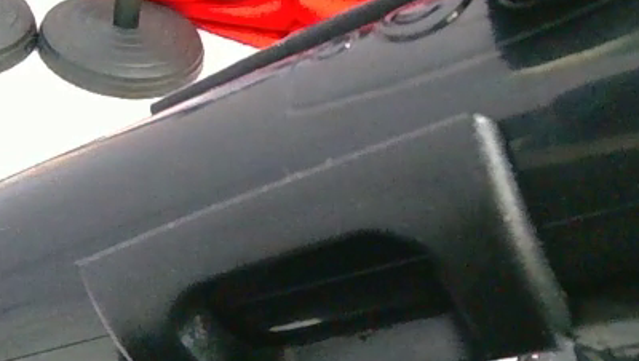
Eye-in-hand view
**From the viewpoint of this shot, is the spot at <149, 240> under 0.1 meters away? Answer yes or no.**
yes

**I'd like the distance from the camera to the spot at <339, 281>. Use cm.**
7.4 centimeters

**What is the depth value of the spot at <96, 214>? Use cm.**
8.1 centimeters

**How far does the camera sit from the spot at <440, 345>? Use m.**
0.072 meters

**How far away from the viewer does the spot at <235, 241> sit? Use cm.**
7.2 centimeters

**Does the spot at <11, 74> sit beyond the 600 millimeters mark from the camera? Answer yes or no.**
no

